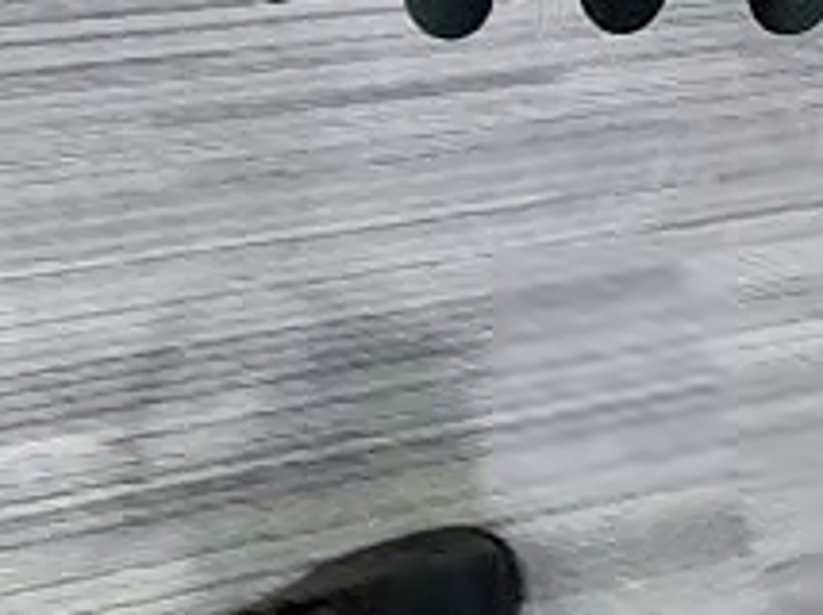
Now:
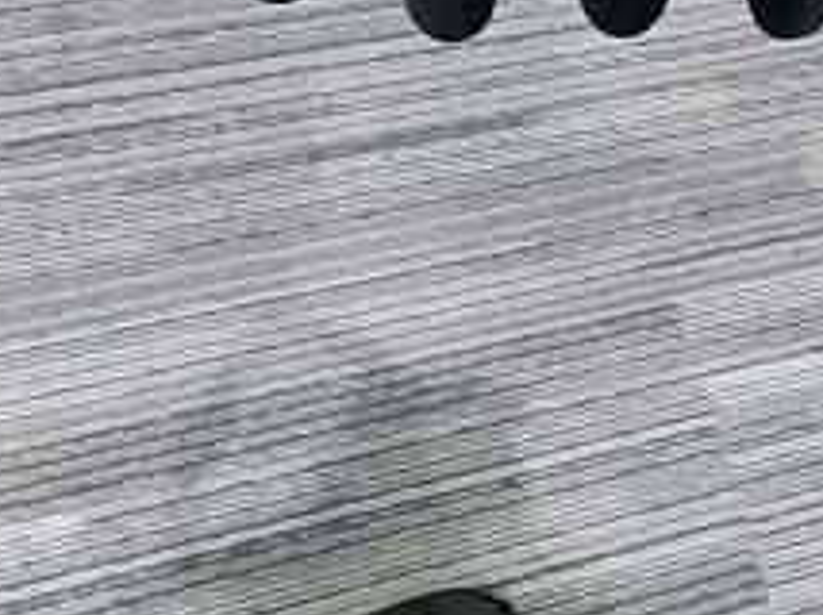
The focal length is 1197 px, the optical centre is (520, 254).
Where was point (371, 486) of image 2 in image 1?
[378, 424]
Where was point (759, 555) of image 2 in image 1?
[748, 509]
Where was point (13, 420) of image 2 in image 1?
[36, 341]
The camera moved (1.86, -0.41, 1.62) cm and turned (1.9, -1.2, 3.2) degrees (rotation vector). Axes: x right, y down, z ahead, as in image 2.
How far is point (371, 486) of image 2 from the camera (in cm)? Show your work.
Match in image 1: (378, 424)
Lens distortion: small
With the camera's turn undone = (378, 424) rotated by (-1.9, 1.2, -3.2) degrees = (414, 471)
Parallax in x = 414 - 371 = 43 px
Pixels from centre = 414 - 520 = -106 px
Depth = (focal length × move right - pixels from centre × move ahead) / parallax = (1197 × 1.86 - (-106) × 1.62) / 43 = (2226.42 - (-171.72)) / 43 = 2398.14 / 43 = 55.8 cm
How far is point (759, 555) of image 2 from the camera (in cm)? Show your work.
Match in image 1: (748, 509)
Lens distortion: small
With the camera's turn undone = (748, 509) rotated by (-1.9, 1.2, -3.2) degrees = (791, 538)
Parallax in x = 791 - 759 = 32 px
Pixels from centre = 791 - 520 = 271 px
Depth = (focal length × move right - pixels from centre × move ahead) / parallax = (1197 × 1.86 - 271 × 1.62) / 32 = (2226.42 - 439.02) / 32 = 1787.4 / 32 = 55.9 cm
